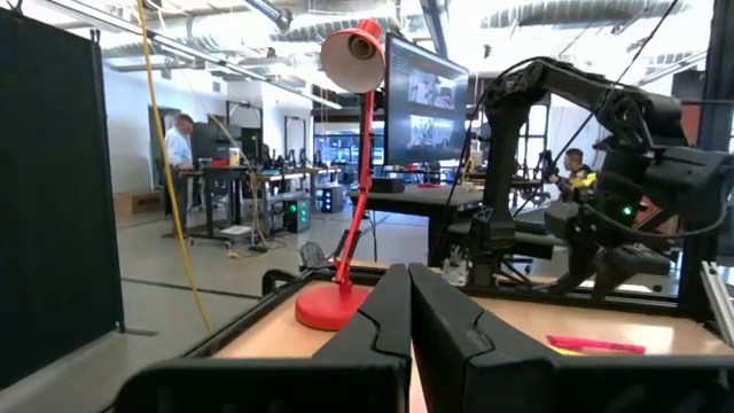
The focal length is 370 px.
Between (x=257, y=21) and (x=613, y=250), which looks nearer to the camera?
(x=613, y=250)

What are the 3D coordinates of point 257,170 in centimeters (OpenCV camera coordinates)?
(-151.6, -54.0, 499.8)

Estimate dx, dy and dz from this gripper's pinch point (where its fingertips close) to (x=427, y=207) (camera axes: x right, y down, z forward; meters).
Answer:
(0.186, -0.031, 1.168)

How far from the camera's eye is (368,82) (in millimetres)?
738

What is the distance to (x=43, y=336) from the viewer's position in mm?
2086

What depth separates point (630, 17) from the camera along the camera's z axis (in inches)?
158.63

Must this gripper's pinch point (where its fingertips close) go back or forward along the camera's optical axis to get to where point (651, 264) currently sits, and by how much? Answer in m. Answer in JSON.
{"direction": "forward", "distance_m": 0.327}

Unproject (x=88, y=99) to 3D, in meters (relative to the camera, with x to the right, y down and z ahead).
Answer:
(-1.774, -0.702, 2.317)

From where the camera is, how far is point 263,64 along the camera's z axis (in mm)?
5611

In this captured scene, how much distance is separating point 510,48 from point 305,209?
3.581 metres

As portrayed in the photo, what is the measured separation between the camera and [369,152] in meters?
0.785

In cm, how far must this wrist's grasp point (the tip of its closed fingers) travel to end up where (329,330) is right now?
52.7

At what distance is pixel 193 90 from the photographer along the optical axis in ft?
17.585

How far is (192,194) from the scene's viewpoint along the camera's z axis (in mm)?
5285

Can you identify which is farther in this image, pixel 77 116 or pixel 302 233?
pixel 302 233

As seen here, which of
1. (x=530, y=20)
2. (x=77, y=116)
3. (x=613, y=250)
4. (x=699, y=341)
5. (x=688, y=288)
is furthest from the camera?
(x=530, y=20)

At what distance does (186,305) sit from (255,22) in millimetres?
3772

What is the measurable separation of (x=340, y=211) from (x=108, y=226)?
373.3cm

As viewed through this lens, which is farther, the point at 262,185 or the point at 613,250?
the point at 262,185

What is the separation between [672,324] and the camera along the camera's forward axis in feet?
2.104

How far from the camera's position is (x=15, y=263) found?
1933 mm

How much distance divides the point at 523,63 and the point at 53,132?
8.352 ft

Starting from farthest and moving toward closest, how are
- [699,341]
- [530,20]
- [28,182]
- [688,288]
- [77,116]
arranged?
[530,20], [77,116], [28,182], [688,288], [699,341]

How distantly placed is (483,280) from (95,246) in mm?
2621

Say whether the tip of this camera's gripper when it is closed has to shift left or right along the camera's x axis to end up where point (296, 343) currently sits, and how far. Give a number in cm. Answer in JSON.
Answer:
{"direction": "left", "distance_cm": 12.0}

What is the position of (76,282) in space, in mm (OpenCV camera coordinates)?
(-1829, 450, 2286)

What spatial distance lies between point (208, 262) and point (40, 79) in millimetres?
2556
